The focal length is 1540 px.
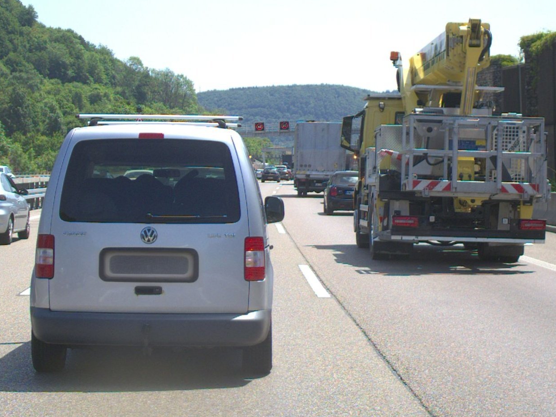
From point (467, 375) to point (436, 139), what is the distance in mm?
13832

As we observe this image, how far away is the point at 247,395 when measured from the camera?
1012 cm

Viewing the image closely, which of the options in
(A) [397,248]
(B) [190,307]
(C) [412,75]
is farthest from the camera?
(C) [412,75]

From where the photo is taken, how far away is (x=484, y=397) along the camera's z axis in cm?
1016

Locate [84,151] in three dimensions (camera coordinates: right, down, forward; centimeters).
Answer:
(-129, -38, 1020)

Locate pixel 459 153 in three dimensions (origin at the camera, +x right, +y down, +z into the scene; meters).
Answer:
(2.72, -0.82, 22.99)

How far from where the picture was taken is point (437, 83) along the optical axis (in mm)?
23957

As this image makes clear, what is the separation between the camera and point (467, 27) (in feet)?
75.7

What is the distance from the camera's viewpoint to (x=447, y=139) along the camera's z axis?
79.1 ft

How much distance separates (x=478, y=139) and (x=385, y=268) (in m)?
2.39

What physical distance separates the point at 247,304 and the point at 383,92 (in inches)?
756

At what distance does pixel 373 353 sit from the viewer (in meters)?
12.6

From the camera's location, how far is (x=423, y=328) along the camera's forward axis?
14562mm

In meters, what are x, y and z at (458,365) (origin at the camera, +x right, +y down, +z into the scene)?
(1.39, 1.20, 11.89)

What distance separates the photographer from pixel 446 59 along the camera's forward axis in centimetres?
2594

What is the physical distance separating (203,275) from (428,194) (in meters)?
14.1

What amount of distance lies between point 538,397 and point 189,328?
2348 mm

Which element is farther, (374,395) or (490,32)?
(490,32)

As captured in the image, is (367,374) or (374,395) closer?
(374,395)

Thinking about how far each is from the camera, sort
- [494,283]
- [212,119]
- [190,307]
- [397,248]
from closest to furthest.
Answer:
[190,307], [212,119], [494,283], [397,248]

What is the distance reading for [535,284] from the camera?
20.2m

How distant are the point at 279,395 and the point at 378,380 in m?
1.02

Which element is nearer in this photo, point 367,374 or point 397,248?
point 367,374
